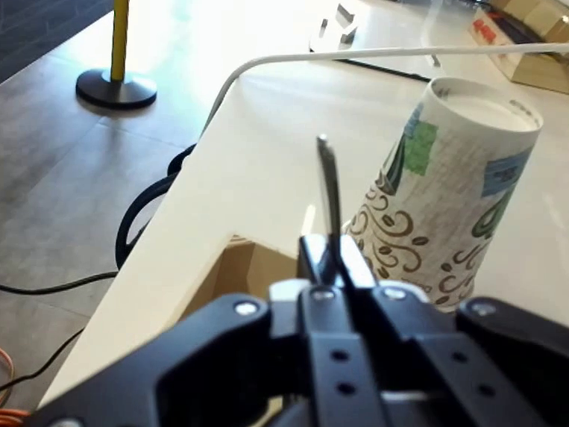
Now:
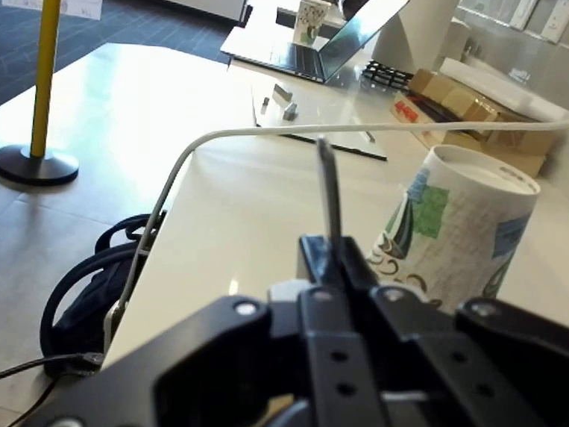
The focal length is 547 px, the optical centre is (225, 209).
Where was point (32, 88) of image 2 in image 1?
[112, 10]
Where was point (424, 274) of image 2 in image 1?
[411, 211]
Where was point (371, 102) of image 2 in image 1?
[448, 20]
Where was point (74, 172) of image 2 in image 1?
[152, 95]
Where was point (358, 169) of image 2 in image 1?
[413, 96]
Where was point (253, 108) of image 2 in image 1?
[311, 31]
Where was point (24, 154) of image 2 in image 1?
[105, 78]
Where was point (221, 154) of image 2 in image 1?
[267, 82]
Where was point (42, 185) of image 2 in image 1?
[122, 109]
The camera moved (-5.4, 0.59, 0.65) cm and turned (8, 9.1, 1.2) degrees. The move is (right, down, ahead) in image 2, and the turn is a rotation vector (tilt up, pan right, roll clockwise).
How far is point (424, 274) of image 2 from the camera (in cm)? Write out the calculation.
Match in image 1: (411, 211)
Lens distortion: small
Corrected for the turn = (411, 211) rotated by (-8, -9.1, -1.2) degrees = (320, 284)
Parallax in x = 320 - 424 = -104 px
Pixels from centre = 320 - 225 = 95 px
Depth = (focal length · move right - pixels from centre · move ahead) / parallax = (547 · (-5.4) - 95 · 0.65) / (-104) = (-2953.8 - 61.75) / (-104) = -3015.55 / (-104) = 29.0 cm
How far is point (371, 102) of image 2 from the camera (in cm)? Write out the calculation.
Match in image 1: (448, 20)
Lens distortion: small
Corrected for the turn = (448, 20) rotated by (-8, -9.1, -1.2) degrees = (343, 106)
Parallax in x = 343 - 371 = -28 px
Pixels from centre = 343 - 225 = 118 px
Depth = (focal length · move right - pixels from centre · move ahead) / parallax = (547 · (-5.4) - 118 · 0.65) / (-28) = (-2953.8 - 76.7) / (-28) = -3030.5 / (-28) = 108.2 cm
